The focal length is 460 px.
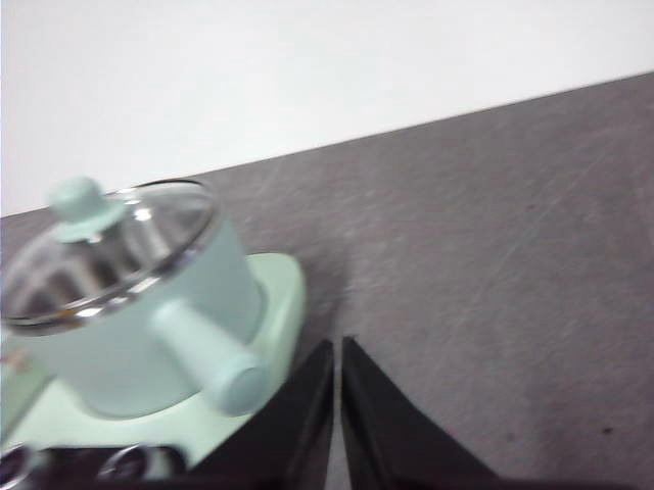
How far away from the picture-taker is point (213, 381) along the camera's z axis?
0.213m

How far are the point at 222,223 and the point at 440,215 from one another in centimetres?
25.8

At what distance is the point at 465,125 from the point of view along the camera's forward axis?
66.0cm

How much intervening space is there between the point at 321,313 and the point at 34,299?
217 millimetres

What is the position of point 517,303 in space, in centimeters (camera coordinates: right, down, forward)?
(14.1, 4.7, 35.7)

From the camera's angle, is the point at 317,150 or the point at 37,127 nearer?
the point at 317,150

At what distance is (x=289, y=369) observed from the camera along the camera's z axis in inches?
14.61

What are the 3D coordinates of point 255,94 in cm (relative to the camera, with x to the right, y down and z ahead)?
(-12.4, -23.4, 72.4)

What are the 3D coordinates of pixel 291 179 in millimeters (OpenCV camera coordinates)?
(-65, -96, 681)

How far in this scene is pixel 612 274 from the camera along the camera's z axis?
35.4 centimetres

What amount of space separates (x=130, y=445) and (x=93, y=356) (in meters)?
0.060

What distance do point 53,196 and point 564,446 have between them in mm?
337

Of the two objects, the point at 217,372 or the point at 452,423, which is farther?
the point at 452,423

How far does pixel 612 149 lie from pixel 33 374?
22.77 inches

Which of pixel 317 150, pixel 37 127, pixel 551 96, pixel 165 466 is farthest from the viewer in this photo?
pixel 37 127

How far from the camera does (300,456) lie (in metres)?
0.075

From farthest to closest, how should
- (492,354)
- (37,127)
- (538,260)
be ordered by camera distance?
(37,127)
(538,260)
(492,354)

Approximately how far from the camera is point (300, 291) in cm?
38.2

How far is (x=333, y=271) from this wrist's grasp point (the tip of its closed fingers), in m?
0.338

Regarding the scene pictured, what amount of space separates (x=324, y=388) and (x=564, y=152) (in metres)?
0.514

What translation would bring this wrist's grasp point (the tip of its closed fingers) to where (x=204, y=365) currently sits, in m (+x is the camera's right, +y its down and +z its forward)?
(-0.064, 0.030, 0.100)

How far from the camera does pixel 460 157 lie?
0.583 m

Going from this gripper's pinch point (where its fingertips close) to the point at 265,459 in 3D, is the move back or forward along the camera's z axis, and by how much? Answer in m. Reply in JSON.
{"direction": "back", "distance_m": 0.053}

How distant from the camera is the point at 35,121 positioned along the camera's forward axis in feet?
2.663

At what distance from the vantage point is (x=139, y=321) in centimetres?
26.5

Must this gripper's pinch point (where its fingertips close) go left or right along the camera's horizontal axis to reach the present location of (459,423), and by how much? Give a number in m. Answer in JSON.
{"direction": "right", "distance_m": 0.077}

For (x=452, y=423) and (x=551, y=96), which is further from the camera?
(x=551, y=96)
